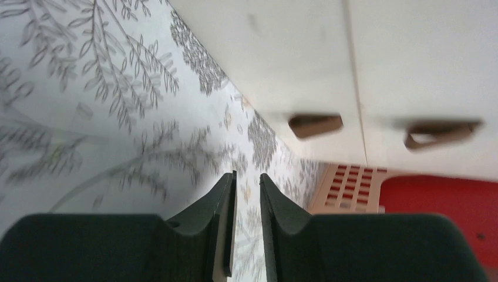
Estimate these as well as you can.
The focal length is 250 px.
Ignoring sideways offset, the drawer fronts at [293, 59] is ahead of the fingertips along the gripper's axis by 1.3 in.
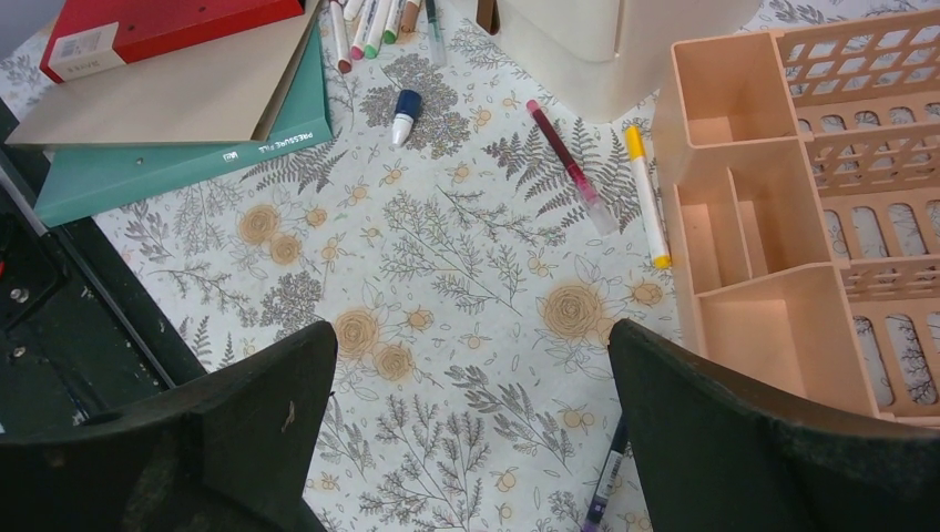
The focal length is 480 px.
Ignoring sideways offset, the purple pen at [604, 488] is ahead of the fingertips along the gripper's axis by 0.3 in.
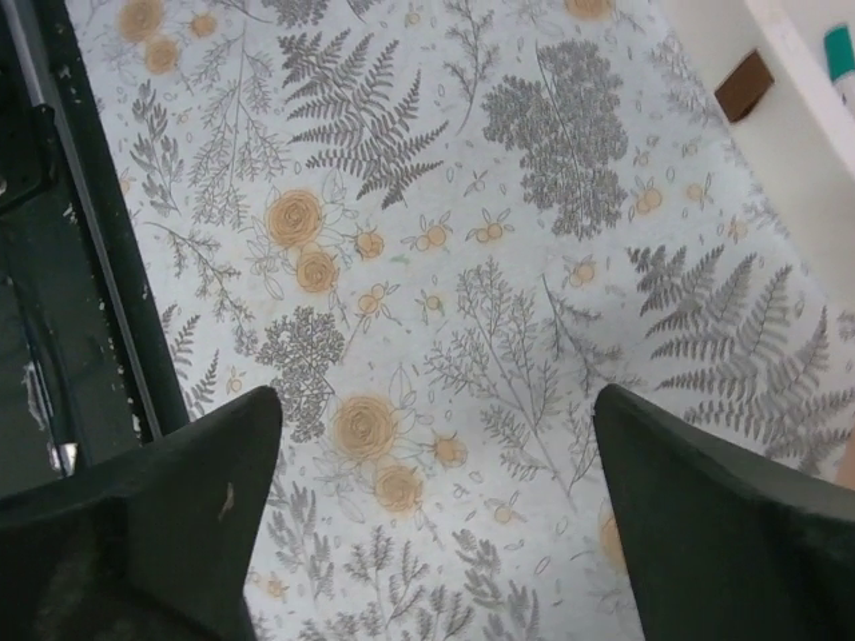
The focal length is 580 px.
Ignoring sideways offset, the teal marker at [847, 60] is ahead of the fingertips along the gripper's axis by 9.2 in.
